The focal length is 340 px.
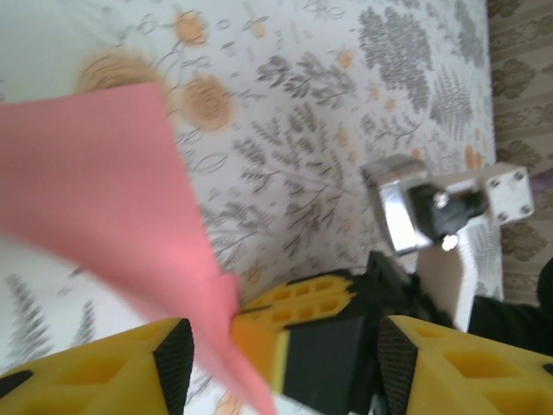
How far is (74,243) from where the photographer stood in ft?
0.435

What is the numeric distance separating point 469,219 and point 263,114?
0.416 ft

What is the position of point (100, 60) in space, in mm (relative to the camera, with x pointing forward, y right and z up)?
(142, -76, 63)

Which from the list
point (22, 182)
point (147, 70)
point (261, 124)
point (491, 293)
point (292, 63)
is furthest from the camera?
point (491, 293)

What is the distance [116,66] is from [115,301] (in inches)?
4.01

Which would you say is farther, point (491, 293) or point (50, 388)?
point (491, 293)

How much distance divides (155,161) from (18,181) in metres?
0.053

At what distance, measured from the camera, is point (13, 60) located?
0.121m

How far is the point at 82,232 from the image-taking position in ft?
0.442

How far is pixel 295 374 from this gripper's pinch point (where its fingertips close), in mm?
75

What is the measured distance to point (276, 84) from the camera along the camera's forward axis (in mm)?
214

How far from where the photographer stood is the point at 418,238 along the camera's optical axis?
14.5 cm

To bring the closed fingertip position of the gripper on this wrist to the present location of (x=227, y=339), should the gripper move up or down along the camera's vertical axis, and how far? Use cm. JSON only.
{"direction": "down", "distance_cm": 3.5}

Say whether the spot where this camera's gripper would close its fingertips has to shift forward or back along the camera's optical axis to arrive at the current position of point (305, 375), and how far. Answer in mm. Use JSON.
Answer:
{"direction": "forward", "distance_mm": 61}

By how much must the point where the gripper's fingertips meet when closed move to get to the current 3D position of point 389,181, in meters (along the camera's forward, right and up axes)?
(0.048, 0.044, 0.045)

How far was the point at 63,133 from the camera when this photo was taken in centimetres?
13.1

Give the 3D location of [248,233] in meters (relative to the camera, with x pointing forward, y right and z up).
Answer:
(0.194, -0.018, -0.014)

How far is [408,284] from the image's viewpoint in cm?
17.5

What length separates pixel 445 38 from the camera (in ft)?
1.404

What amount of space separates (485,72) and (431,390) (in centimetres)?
63.3

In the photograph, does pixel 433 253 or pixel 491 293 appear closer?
pixel 433 253

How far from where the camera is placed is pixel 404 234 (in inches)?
5.73

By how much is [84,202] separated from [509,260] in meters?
0.666

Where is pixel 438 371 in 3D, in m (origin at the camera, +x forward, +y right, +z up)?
(0.061, 0.029, -0.030)

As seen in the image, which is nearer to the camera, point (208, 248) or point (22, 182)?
point (22, 182)

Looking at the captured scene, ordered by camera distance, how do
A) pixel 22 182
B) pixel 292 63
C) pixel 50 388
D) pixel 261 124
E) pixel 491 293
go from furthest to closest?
pixel 491 293, pixel 292 63, pixel 261 124, pixel 22 182, pixel 50 388

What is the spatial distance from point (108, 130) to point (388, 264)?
15.9 cm
